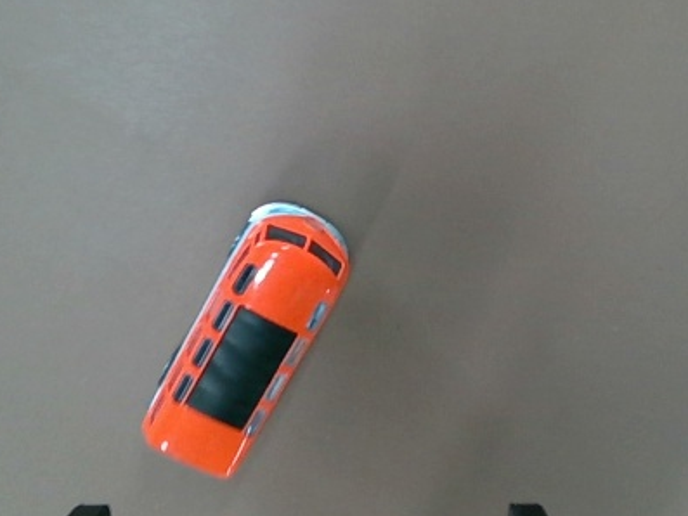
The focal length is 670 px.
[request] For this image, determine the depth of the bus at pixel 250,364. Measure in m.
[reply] 0.287 metres
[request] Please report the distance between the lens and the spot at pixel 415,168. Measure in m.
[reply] 0.328 metres
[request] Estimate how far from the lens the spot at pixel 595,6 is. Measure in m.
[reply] 0.322 metres
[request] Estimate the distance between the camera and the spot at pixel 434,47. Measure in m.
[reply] 0.318 metres
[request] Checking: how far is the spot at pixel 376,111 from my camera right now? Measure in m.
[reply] 0.321 metres
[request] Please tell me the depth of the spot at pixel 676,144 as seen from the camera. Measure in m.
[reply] 0.340 metres
